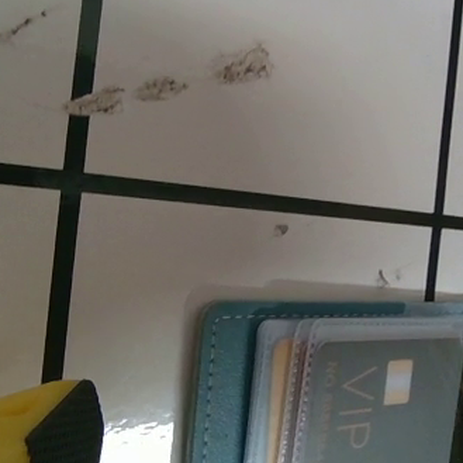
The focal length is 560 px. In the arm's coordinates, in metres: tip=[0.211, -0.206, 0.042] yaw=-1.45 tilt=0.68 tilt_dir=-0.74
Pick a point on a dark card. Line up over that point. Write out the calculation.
Dark card: pixel (373, 462)
Where the gripper would land: (199, 355)
Gap right in the image: about 0.047 m
Gap up in the image: about -0.034 m
Image right, in the arm's axes = (cos(yaw), sin(yaw)) = (cos(-1.45), sin(-1.45)) = (0.121, -0.993)
Image up, in the arm's axes = (-sin(yaw), cos(yaw)) = (0.993, 0.121)
Move = gap right * image right + gap up * image up = 0.047 * (0.121, -0.993) + (-0.034) * (0.993, 0.121) = (-0.028, -0.051) m
Goal = tip + move = (0.211, -0.206) + (-0.028, -0.051) = (0.183, -0.257) m
Distance to move = sqrt((-0.028)^2 + (-0.051)^2) = 0.058 m
Lined up to begin with (within 0.02 m)? 0.058 >= 0.02, so no
